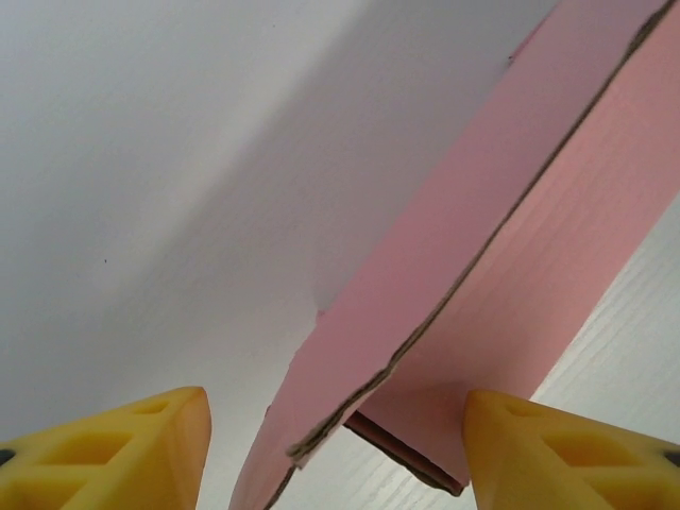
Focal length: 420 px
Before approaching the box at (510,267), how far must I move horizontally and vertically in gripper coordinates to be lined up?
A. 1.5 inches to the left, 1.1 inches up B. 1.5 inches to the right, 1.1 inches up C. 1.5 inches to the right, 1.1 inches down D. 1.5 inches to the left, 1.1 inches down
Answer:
B
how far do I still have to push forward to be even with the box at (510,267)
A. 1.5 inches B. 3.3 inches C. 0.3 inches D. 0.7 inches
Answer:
D
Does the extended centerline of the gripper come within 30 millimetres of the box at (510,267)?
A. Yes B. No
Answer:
B
